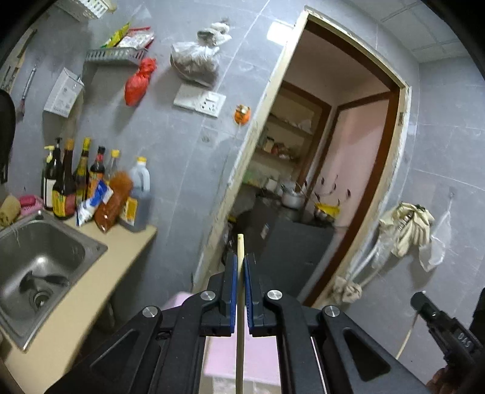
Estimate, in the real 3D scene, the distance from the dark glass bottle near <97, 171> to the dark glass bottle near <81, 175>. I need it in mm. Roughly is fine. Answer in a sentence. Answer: A string stretched from the dark glass bottle near <97, 171> to the dark glass bottle near <81, 175> would measure 70 mm.
